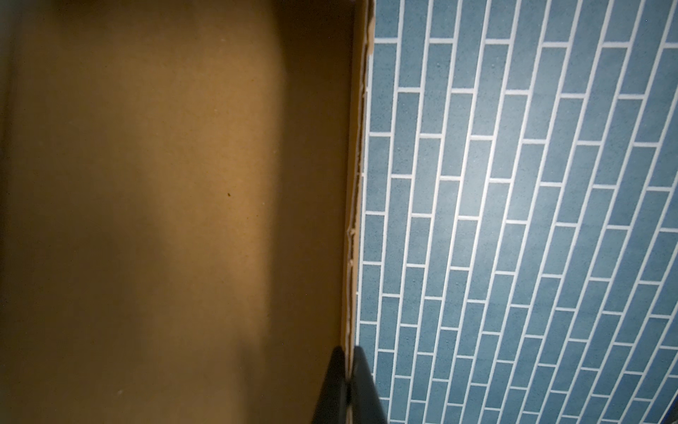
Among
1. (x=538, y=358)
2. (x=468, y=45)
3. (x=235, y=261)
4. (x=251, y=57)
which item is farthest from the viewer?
(x=538, y=358)

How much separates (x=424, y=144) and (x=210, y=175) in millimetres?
351

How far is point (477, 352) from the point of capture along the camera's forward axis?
0.491m

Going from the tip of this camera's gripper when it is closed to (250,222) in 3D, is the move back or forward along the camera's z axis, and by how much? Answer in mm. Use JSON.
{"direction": "forward", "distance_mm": 38}

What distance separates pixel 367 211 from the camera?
17.08 inches

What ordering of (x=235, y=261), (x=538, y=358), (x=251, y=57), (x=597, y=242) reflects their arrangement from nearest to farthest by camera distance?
(x=251, y=57), (x=235, y=261), (x=597, y=242), (x=538, y=358)

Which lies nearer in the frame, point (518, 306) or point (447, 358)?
point (518, 306)

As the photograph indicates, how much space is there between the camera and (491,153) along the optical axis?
39.1 cm

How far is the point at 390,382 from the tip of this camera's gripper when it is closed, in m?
0.530

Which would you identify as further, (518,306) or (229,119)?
(518,306)

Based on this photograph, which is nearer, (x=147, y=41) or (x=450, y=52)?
(x=147, y=41)

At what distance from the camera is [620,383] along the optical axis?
0.481m

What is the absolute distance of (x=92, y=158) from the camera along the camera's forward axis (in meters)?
0.123

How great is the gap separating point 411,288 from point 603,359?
1.328ft

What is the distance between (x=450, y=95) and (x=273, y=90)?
350 millimetres

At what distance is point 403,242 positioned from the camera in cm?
44.3

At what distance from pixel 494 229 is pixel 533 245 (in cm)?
7.4

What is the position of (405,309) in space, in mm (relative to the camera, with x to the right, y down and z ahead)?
(121, 164, 479)

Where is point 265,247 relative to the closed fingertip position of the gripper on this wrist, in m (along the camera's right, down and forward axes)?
(-0.044, -0.037, 0.042)

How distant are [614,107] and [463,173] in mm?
228

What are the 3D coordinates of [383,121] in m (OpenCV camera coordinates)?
(0.064, -0.155, 0.393)

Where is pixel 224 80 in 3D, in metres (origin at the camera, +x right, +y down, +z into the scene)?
(-0.059, -0.065, 0.117)

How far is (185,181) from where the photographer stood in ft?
0.416

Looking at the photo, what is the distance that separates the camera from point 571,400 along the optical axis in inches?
19.80

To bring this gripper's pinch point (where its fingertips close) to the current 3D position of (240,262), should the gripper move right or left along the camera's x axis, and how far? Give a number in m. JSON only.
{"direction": "left", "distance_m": 0.059}

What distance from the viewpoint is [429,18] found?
352 mm

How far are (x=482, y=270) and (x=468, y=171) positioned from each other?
175mm
